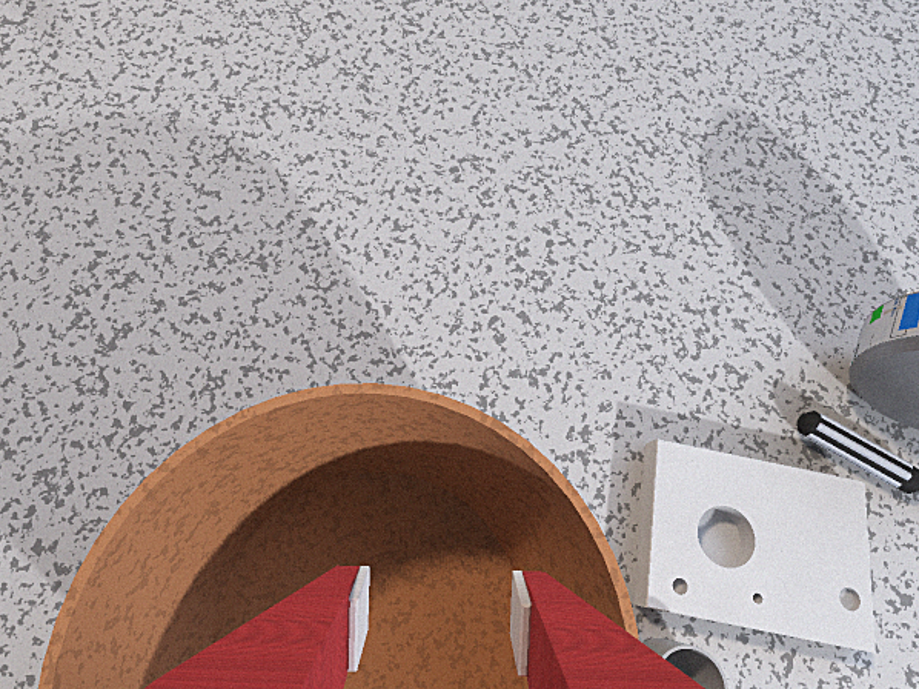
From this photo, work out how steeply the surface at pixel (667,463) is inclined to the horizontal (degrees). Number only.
0
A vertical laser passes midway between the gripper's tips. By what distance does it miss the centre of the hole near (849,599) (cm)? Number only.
19.2
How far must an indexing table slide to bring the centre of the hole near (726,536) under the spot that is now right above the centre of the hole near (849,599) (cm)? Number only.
6.0
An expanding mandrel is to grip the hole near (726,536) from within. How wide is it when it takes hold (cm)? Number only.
2.7
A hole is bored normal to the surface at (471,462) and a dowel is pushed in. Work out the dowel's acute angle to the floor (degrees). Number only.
10
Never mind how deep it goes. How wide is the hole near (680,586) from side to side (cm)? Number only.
0.7
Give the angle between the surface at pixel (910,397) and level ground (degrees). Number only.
90
